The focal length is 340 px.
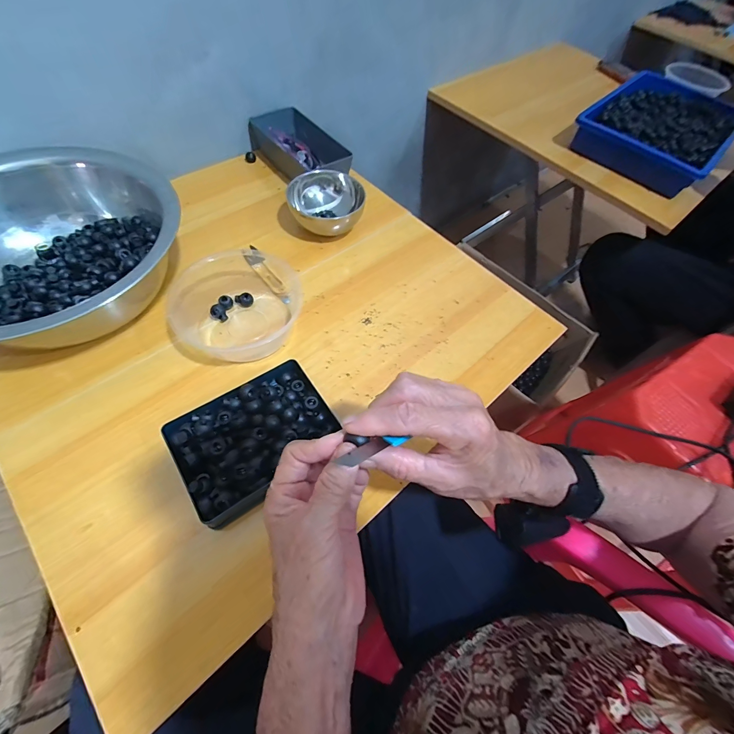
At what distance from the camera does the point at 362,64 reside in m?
0.658

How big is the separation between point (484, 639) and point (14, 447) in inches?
19.36

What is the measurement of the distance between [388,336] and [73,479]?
35.9 cm

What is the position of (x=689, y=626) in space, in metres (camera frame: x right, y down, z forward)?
(0.291, 0.233, 0.309)

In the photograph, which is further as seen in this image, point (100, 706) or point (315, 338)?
point (315, 338)

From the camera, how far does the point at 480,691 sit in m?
0.278

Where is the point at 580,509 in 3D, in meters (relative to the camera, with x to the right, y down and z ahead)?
(0.174, 0.117, 0.280)

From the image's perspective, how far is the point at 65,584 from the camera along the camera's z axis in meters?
0.284

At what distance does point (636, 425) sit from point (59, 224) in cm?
76.5

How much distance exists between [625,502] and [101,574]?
1.448ft

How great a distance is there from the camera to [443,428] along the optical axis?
21.7 cm

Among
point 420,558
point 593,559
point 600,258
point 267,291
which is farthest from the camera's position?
point 600,258

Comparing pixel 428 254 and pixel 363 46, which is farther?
pixel 363 46

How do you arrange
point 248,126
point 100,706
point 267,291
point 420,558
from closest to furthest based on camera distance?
1. point 100,706
2. point 420,558
3. point 267,291
4. point 248,126

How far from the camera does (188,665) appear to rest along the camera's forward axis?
9.86 inches

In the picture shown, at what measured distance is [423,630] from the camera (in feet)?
1.228

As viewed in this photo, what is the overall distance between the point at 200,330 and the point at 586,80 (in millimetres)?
1120

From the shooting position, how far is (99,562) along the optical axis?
29.1cm

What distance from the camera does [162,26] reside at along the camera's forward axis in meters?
0.430

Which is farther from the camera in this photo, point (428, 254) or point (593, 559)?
point (428, 254)

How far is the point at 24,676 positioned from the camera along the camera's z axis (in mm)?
297

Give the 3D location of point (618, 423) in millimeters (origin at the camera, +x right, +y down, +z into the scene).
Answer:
(331, 74, 452)

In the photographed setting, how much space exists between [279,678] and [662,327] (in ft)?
3.174
